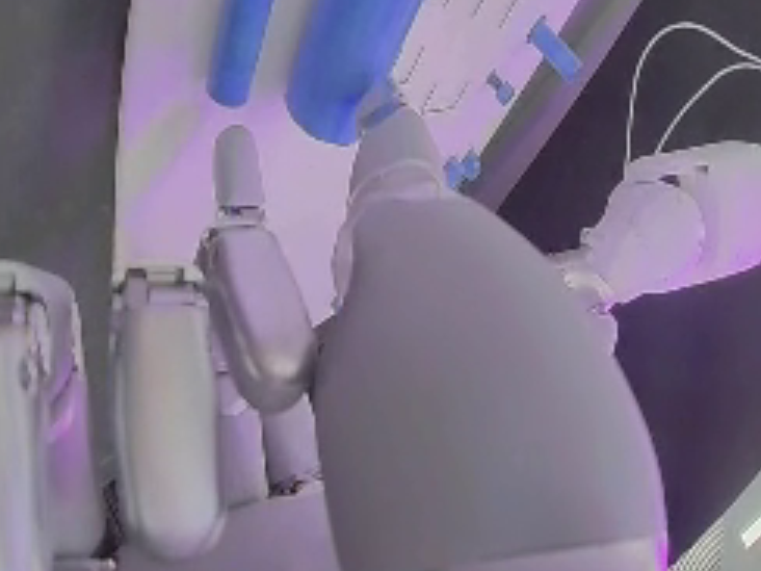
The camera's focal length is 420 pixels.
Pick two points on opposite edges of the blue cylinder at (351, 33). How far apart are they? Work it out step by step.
True size ≈ 2.9 cm
Edges: (309, 18), (397, 50)
Apparent size = √((397 - 309)² + (50 - 18)²) = 94 px
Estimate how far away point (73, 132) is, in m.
0.11
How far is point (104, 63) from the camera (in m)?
0.11
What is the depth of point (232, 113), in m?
0.15
